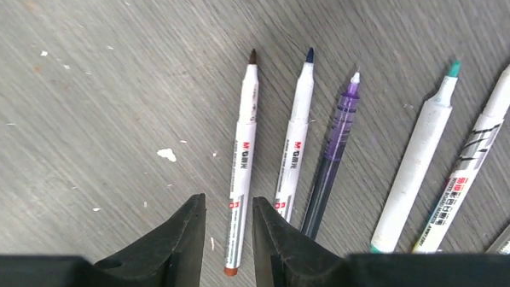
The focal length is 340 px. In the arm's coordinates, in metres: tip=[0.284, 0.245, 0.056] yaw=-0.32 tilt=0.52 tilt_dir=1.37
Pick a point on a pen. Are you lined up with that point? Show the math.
Pen: at (246, 131)
Spot straight below the gripper: (233, 173)
Gap right in the picture ~ 0.007 m
Gap up in the picture ~ 0.023 m
Picture right, in the arm's axes = (cos(yaw), sin(yaw)) = (cos(-0.32), sin(-0.32)) = (0.949, -0.315)
Picture up, in the arm's axes = (-sin(yaw), cos(yaw)) = (0.315, 0.949)
Move = gap right * picture right + gap up * picture up = 0.007 * (0.949, -0.315) + 0.023 * (0.315, 0.949) = (0.014, 0.020) m
New position = tip + move = (0.284, 0.245) + (0.014, 0.020) = (0.298, 0.265) m
Length of the move = sqrt(0.014**2 + 0.020**2) = 0.024 m
Lined up (within 0.02 m)? 0.024 >= 0.02, so no
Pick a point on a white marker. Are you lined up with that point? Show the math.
White marker: at (437, 109)
Spot straight below the gripper: (233, 173)
Gap right in the picture ~ 0.097 m
Gap up in the picture ~ 0.037 m
Picture right, in the arm's axes = (cos(yaw), sin(yaw)) = (cos(-0.32), sin(-0.32)) = (0.949, -0.315)
Picture up, in the arm's axes = (-sin(yaw), cos(yaw)) = (0.315, 0.949)
Move = gap right * picture right + gap up * picture up = 0.097 * (0.949, -0.315) + 0.037 * (0.315, 0.949) = (0.104, 0.005) m
New position = tip + move = (0.284, 0.245) + (0.104, 0.005) = (0.388, 0.250) m
Length of the move = sqrt(0.104**2 + 0.005**2) = 0.104 m
Lined up (within 0.02 m)? 0.104 >= 0.02, so no
